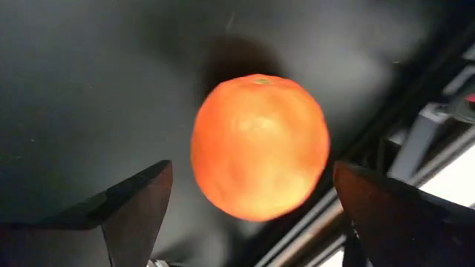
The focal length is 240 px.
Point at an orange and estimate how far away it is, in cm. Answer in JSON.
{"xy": [260, 144], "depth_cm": 10.3}
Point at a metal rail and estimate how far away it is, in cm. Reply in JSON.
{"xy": [415, 149], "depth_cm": 16.8}
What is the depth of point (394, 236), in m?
0.073
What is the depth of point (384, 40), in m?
0.145
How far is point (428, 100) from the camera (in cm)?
16.1
